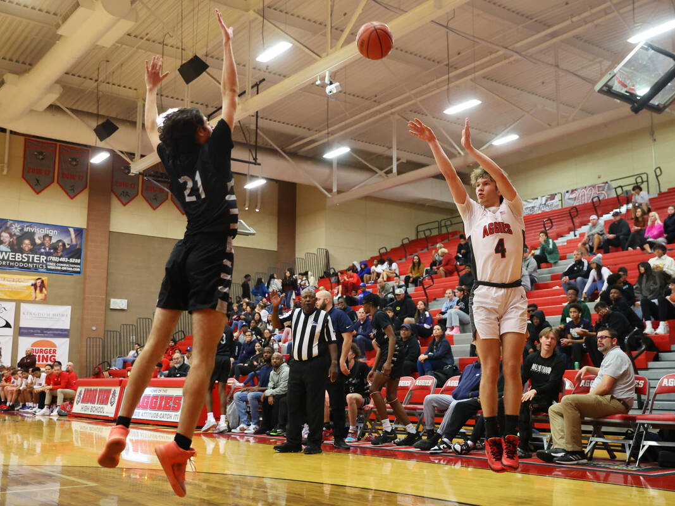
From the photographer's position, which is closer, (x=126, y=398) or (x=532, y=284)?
(x=126, y=398)

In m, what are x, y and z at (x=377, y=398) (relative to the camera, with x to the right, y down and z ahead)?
(0.52, 1.92, 8.85)

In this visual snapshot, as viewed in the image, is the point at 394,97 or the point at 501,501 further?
the point at 394,97

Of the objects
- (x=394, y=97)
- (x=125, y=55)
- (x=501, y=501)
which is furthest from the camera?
(x=394, y=97)

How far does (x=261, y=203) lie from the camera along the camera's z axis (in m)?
27.1

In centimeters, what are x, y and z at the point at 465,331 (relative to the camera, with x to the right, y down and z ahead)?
(259, 160, 1365)

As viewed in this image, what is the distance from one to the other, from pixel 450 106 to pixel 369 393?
1237 cm

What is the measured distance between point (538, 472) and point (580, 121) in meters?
13.7

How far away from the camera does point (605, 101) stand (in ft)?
71.5

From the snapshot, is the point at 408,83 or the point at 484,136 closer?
the point at 408,83

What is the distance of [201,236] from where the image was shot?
3513 millimetres

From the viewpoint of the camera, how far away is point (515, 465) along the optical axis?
425 centimetres

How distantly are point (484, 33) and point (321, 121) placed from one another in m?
7.11

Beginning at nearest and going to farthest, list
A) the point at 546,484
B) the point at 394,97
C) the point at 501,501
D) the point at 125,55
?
the point at 501,501, the point at 546,484, the point at 125,55, the point at 394,97

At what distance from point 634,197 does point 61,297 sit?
58.9ft

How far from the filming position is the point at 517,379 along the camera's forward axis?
4482mm

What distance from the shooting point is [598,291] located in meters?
12.4

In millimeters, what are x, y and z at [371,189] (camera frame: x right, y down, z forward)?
(1145, -2172, 22966)

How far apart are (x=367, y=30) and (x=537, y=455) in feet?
18.0

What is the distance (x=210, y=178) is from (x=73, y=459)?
363 cm

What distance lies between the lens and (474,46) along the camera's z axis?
18.0m

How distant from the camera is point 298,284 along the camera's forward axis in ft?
75.2

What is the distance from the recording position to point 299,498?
397 centimetres
